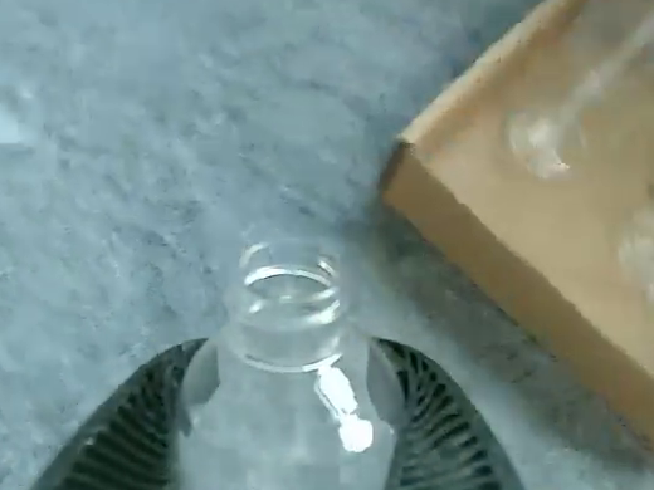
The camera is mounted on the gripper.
In this image, the depth of point <201, 62> is roughly 25 cm.
Point <175, 112> lies at roughly 23 cm from the camera.
The distance between the lens and point <459, 266> is 22 cm.
